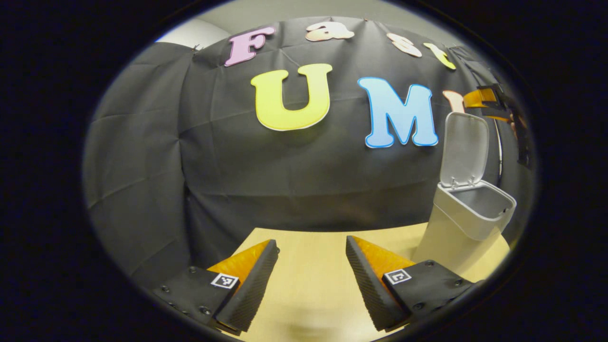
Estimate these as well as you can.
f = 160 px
**Need depth of the surface at (368, 110) from the camera. Use a full sentence.**
The distance from the camera to the surface at (368, 110) comes out to 53 centimeters.

**Which is further into the scene, the surface at (429, 193) or the surface at (218, 271)? Use a full sentence.**
Measured from the camera, the farther of the surface at (429, 193) and the surface at (218, 271) is the surface at (429, 193).

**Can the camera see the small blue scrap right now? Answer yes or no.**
no

**Find the light wooden table and give the pixel.**
(308, 289)

